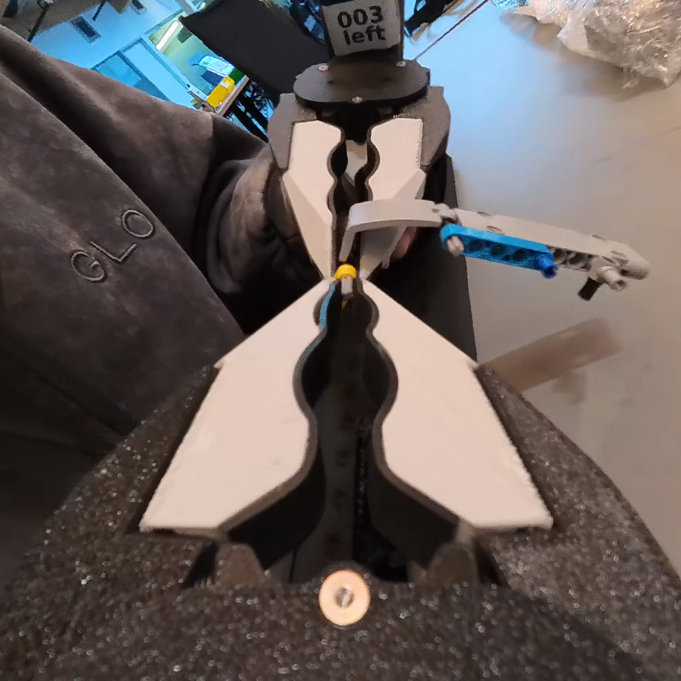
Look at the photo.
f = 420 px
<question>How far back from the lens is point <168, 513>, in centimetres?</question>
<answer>6.7 cm.</answer>
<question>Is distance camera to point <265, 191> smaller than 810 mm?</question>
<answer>Yes.</answer>
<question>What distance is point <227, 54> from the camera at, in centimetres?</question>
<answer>105.5 cm.</answer>
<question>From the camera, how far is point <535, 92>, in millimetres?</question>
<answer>346 mm.</answer>
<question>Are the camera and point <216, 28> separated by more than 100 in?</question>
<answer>No.</answer>
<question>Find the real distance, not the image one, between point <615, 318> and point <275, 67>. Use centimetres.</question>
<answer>121.9 cm.</answer>
